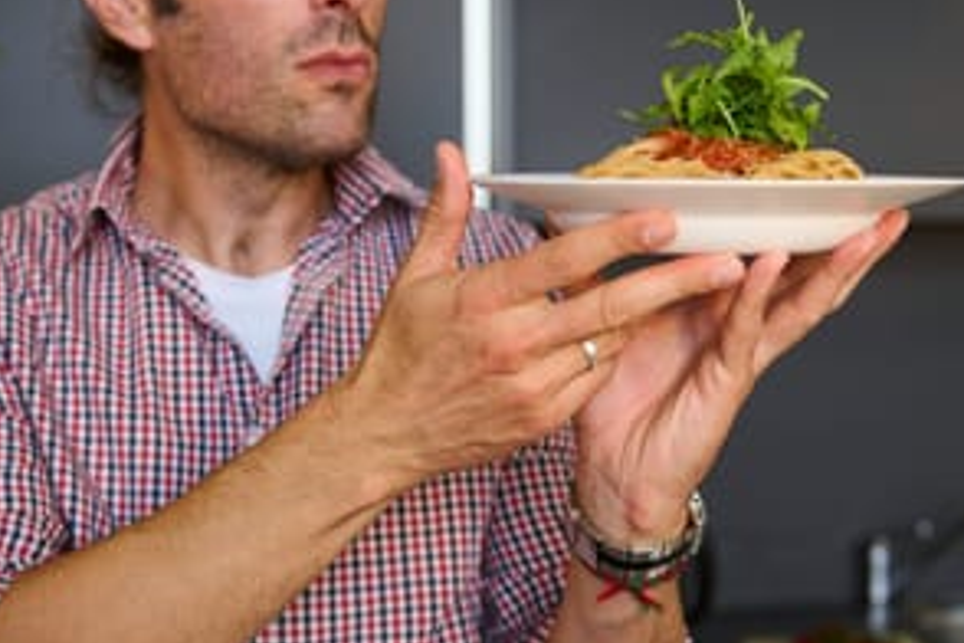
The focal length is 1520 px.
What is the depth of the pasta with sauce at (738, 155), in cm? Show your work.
Edge pixels: (580, 169), (863, 173)
True size ≈ 17.0 cm
Size in the image = √((863 − 580)² + (173 − 169)²) = 283 px
Distance = focal length × true size ÷ size in the image = 1520 × 17.0 ÷ 283 = 91.3 cm
